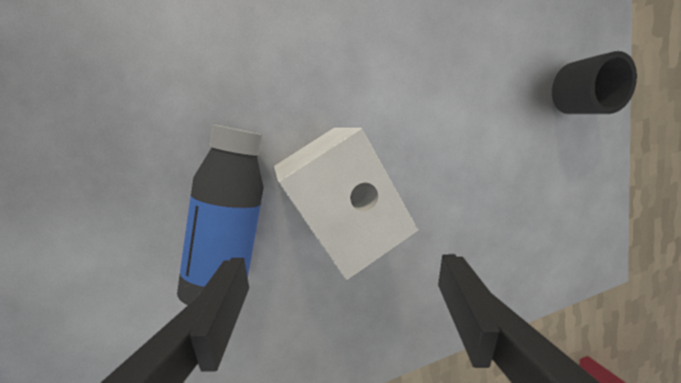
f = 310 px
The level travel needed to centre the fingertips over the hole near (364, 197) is 0.030 metres.
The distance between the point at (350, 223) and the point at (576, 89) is 0.220 metres.
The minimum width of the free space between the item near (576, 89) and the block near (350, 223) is 0.179 metres.
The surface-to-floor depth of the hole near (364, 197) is 0.020 metres.
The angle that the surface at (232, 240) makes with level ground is 23°.
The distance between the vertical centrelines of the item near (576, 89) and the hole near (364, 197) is 0.226 metres.
